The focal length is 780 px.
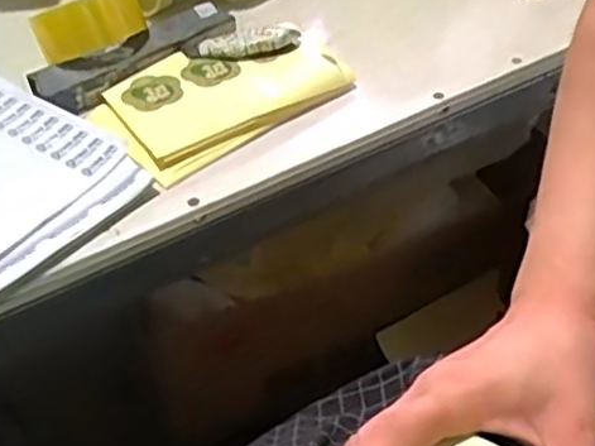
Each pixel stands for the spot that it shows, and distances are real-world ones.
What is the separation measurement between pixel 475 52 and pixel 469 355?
0.41m

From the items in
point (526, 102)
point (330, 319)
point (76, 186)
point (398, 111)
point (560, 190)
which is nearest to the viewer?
point (560, 190)

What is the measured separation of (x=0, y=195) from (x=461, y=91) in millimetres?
399

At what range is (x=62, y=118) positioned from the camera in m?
0.66

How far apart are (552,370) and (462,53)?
418 mm

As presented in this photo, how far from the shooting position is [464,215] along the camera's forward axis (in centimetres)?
102.0

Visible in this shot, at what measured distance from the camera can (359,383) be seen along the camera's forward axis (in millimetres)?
536

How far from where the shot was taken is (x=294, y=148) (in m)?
0.65

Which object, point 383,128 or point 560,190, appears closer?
point 560,190

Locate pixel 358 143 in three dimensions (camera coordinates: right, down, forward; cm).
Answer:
(5.1, -6.7, 65.6)

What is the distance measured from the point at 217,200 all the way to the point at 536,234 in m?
0.26

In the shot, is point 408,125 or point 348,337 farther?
point 348,337

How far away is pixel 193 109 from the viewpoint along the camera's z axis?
67.0cm

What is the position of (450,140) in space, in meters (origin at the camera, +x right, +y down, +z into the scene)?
(0.141, -0.076, 0.720)

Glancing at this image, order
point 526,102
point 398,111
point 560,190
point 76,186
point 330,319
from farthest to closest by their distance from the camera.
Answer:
point 330,319, point 526,102, point 398,111, point 76,186, point 560,190

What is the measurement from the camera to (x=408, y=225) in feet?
3.34

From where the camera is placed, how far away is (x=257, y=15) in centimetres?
82.0

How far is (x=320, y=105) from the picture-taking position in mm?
683

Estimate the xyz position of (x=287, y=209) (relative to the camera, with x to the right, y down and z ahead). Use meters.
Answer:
(-0.009, -0.012, 0.659)

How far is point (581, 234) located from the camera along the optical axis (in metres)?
0.42

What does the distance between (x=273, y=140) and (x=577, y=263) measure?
1.022 ft

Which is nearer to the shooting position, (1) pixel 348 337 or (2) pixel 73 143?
(2) pixel 73 143

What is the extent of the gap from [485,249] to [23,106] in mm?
603
